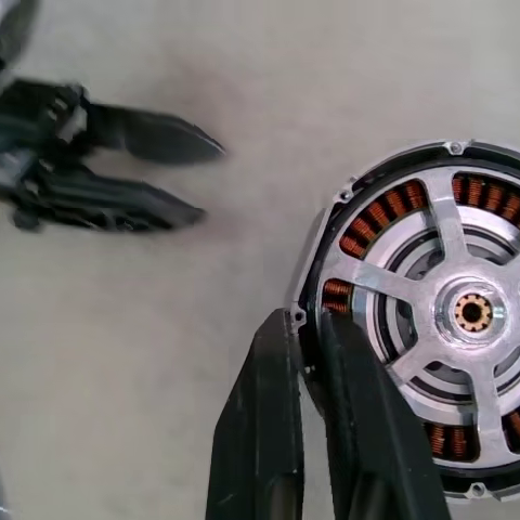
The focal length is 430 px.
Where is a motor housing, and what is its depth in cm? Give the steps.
Location: (458, 314)
Endpoints: (449, 141), (449, 497)
Apparent size = 497 - 141 = 356 px
Physical size ≈ 8.0 cm
Distance from the camera = focal length * physical size / apparent size = 430 * 8.0 / 356 = 9.7 cm
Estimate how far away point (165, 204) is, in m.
0.188
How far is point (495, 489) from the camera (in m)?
0.090
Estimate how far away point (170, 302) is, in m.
0.221
